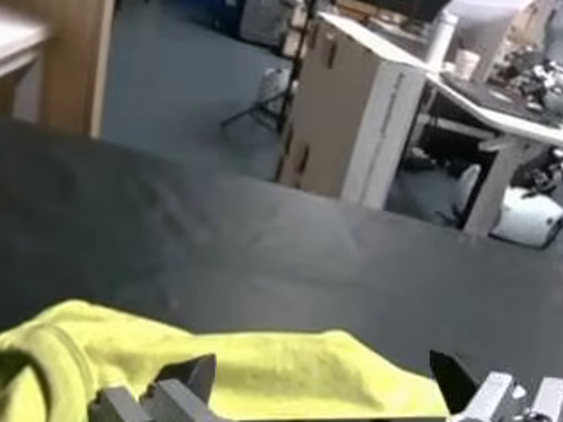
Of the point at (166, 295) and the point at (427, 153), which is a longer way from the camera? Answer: The point at (427, 153)
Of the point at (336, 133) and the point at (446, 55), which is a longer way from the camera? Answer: The point at (446, 55)
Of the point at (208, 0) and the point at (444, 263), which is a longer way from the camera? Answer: The point at (208, 0)
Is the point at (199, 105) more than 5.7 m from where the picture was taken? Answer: No
